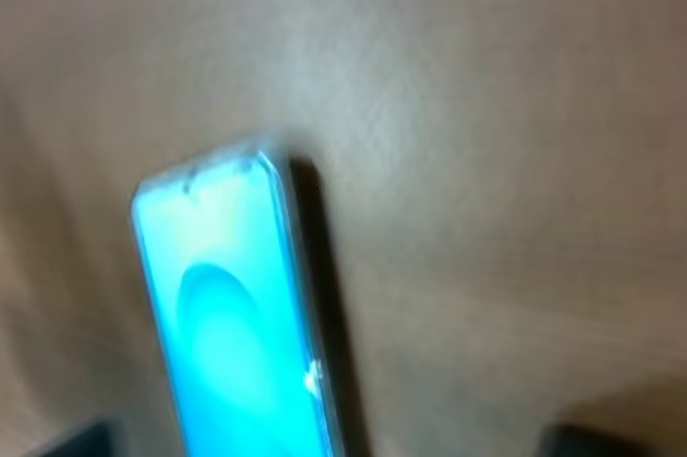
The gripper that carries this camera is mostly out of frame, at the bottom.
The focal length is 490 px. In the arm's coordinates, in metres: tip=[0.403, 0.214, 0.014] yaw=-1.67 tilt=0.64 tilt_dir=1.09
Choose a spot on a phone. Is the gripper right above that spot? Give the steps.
Phone: pixel (213, 209)
Going straight down, the gripper lands at: (396, 394)
Error right in the image ≈ -0.052 m
Error up in the image ≈ 0.043 m
Image right, in the arm's axes = (cos(yaw), sin(yaw)) = (cos(-1.67), sin(-1.67)) = (-0.099, -0.995)
Image up, in the arm's axes = (-sin(yaw), cos(yaw)) = (0.995, -0.099)
Move = error right * image right + error up * image up = -0.052 * (-0.099, -0.995) + 0.043 * (0.995, -0.099) = (0.048, 0.047) m
Goal = tip + move = (0.403, 0.214) + (0.048, 0.047) = (0.451, 0.261) m
Length of the move = sqrt(0.048^2 + 0.047^2) = 0.067 m
Lined up (within 0.02 m)? 0.067 >= 0.02, so no
